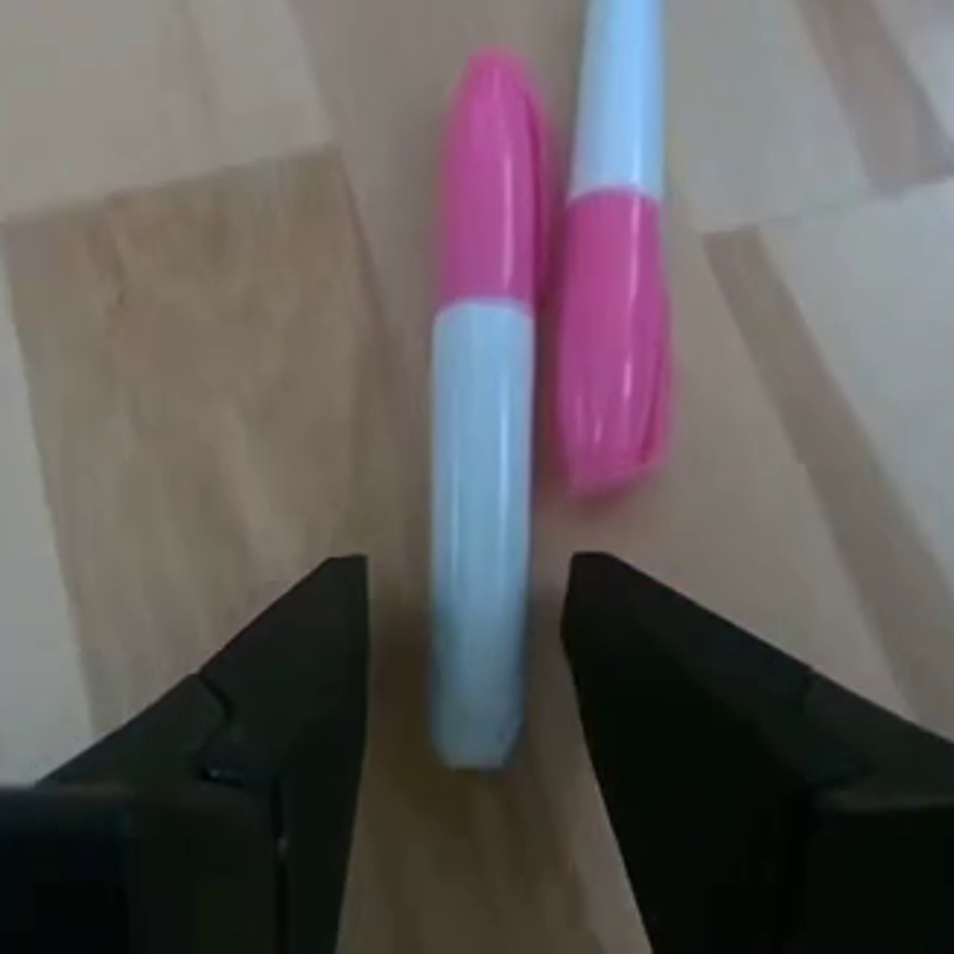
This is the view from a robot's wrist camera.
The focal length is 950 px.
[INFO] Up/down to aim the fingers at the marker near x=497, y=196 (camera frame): Up
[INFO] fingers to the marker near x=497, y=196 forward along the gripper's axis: 2.0 centimetres
